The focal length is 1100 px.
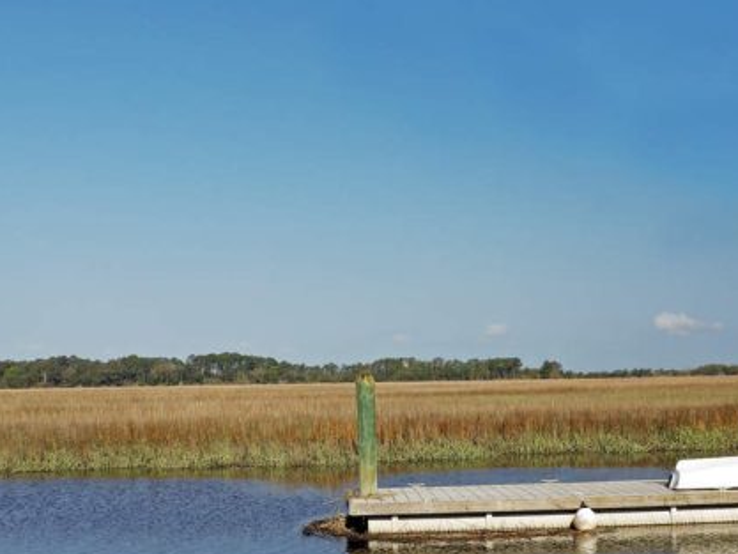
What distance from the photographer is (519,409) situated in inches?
1333

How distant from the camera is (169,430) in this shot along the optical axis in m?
31.3

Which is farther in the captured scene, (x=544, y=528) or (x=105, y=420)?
(x=105, y=420)

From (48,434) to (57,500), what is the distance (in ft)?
28.3

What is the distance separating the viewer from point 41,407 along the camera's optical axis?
1814 inches

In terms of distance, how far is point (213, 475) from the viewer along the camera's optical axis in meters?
27.6

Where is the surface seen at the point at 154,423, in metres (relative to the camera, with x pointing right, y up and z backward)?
(-6.16, -4.24, -32.01)

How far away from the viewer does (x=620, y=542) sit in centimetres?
1687

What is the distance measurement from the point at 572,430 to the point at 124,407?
18106mm

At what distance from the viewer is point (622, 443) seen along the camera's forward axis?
98.8 ft

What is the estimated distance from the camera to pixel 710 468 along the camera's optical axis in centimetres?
1837

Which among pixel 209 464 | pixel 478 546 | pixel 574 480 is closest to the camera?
pixel 478 546

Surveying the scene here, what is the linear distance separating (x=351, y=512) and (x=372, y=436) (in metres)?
1.68

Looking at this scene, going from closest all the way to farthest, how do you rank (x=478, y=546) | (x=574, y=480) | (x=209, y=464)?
(x=478, y=546) < (x=574, y=480) < (x=209, y=464)

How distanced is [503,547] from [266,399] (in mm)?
36380

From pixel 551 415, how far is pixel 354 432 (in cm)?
627

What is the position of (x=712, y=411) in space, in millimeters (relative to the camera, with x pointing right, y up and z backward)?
(10061, -3950, -31784)

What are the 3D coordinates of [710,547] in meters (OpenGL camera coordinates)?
(5.14, -4.08, -16.30)

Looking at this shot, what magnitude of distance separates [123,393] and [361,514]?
6259 cm

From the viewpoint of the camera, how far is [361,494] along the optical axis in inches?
741

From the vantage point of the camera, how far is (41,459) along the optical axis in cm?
3030

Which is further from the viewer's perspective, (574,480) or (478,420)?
(478,420)
